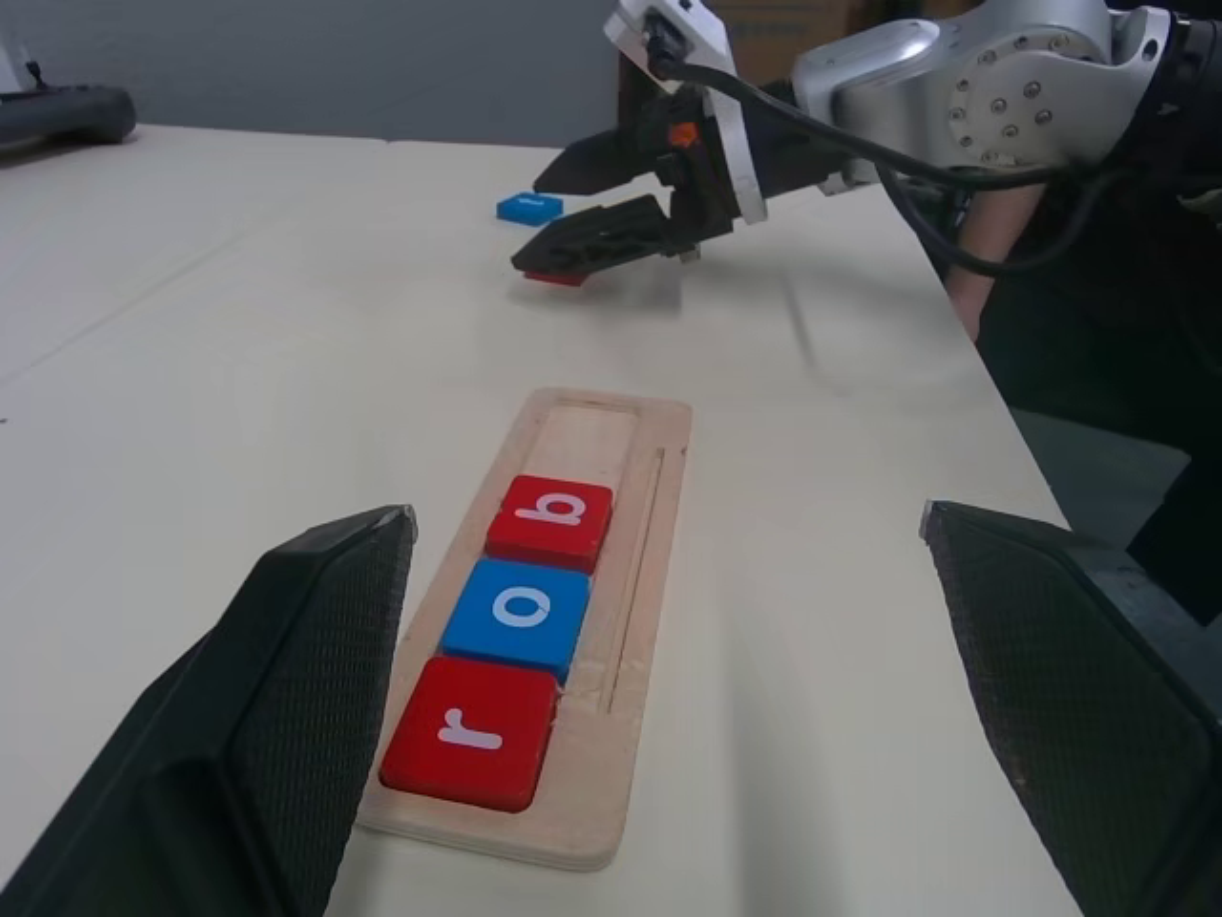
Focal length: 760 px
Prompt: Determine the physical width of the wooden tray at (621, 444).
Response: 5.6 centimeters.

